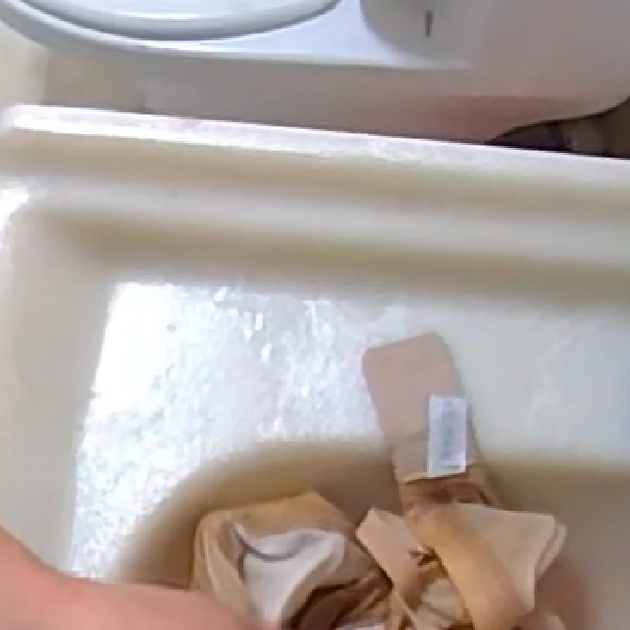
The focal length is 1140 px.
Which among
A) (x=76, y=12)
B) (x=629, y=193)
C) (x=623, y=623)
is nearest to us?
(x=629, y=193)

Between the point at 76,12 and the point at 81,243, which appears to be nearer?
the point at 81,243

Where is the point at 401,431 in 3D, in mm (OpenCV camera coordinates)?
(36, 48, 489)

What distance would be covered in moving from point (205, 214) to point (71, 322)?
7.8 centimetres

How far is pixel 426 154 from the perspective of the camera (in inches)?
18.71

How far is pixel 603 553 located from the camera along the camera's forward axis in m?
0.53

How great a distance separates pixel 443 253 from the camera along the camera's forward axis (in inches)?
19.47

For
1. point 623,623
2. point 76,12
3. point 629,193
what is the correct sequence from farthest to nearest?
1. point 76,12
2. point 623,623
3. point 629,193

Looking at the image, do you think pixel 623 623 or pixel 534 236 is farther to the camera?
pixel 623 623

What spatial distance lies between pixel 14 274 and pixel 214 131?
108 millimetres

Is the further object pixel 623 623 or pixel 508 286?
pixel 623 623

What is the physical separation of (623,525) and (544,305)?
0.11 m

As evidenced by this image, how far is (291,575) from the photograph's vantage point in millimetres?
506

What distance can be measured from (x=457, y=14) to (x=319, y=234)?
1.889ft

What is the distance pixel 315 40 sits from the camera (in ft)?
3.38

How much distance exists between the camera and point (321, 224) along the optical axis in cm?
49.1

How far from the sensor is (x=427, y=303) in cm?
50.6

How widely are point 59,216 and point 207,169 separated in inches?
2.71

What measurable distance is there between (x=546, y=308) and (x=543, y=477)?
72 millimetres

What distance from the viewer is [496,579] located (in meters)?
0.48

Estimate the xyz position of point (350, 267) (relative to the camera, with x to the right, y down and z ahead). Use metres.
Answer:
(0.015, -0.021, 0.501)

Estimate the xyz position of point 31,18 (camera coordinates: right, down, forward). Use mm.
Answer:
(-264, -277, 1033)

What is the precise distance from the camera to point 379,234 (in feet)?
1.61
